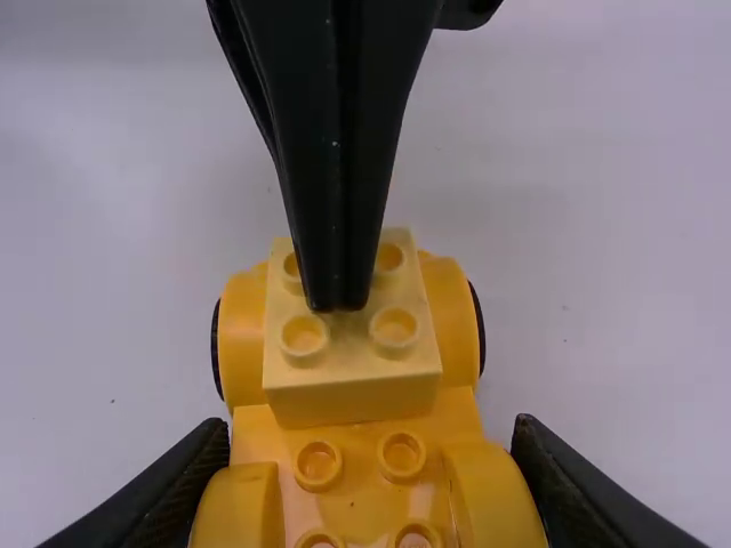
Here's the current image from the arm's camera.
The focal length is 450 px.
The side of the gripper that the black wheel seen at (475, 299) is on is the right.
